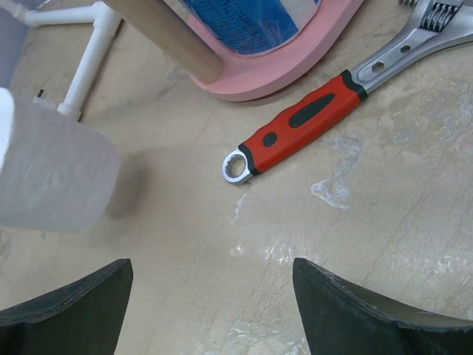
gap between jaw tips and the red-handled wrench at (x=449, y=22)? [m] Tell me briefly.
My estimate: 0.228 m.
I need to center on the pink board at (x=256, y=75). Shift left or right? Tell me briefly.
Right, as far as I can tell.
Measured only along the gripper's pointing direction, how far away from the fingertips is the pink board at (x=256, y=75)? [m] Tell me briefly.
Still 0.186 m.
